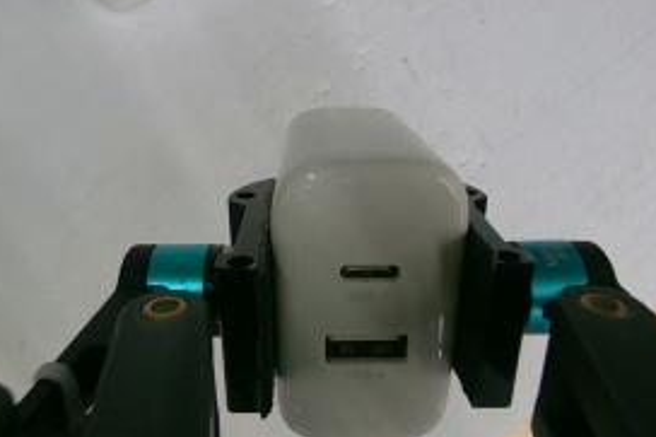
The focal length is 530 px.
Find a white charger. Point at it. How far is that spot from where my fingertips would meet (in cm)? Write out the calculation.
Where the fingertips would meet: pixel (342, 254), depth ≈ 11.2 cm
White charger: pixel (370, 199), depth ≈ 8.6 cm
Ahead = object depth - fingertip depth = 8.6 - 11.2 = -2.6 cm
Right of the fingertips ≈ 0.3 cm
Down from the fingertips ≈ -1.1 cm
Total distance = √(ahead² + right² + down²) = √((-2.6)² + 0.3² + (-1.1)²) = 2.8 cm
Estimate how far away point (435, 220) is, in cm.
8.8
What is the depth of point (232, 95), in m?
0.24
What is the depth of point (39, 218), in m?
0.23
